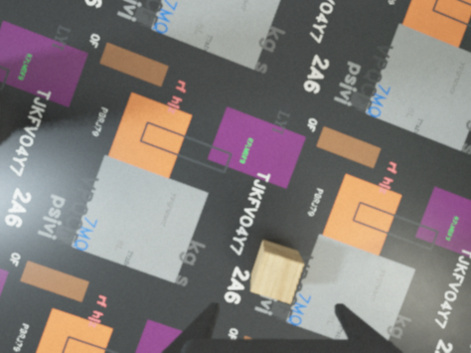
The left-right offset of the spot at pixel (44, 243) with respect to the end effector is 21.6 centimeters left.
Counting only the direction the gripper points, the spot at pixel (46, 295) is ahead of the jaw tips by 8.8 centimeters.
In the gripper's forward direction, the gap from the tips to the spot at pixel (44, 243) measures 8.7 centimeters.
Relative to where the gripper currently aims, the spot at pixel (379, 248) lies 10.6 centimeters right and 1.1 centimeters up.
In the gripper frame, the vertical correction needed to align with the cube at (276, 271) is 0.2 centimeters up.
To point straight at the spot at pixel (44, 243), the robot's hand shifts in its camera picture up.
